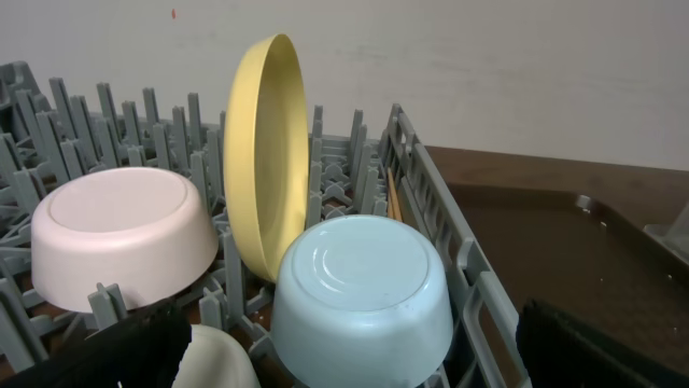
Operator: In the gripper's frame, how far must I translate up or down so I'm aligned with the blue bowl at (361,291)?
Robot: 0.056 metres down
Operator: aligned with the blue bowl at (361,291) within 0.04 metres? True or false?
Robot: False
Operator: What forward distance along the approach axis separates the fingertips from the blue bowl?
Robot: 0.074 metres
